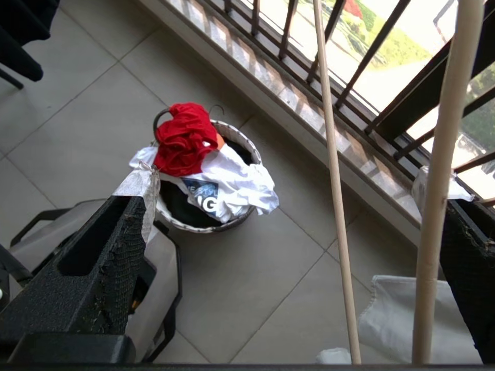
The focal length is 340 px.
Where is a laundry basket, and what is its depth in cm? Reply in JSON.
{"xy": [239, 142], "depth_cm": 109.3}
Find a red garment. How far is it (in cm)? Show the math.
Pixel: (185, 136)
Edge pixels: (162, 123), (204, 158)
Apparent span = sqrt((204 - 162)^2 + (158 - 123)^2) = 55 px
Actual span ≈ 16.0 cm
Depth = focal length * actual span / apparent span = 340 * 16.0 / 55 = 98.9 cm
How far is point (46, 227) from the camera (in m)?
1.073
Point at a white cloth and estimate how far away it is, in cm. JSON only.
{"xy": [239, 183], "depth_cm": 100.4}
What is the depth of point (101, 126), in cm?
140.5
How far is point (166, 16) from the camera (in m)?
1.350
